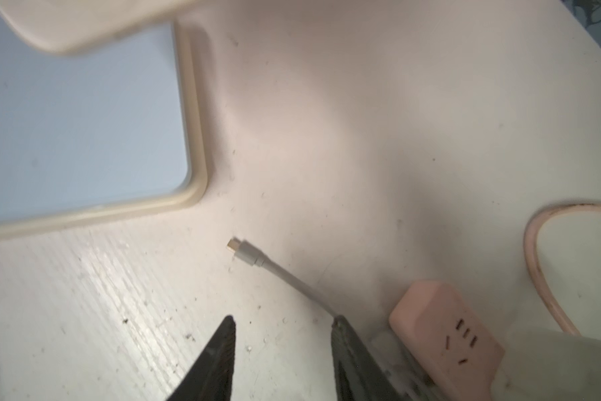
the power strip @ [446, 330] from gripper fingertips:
12 cm
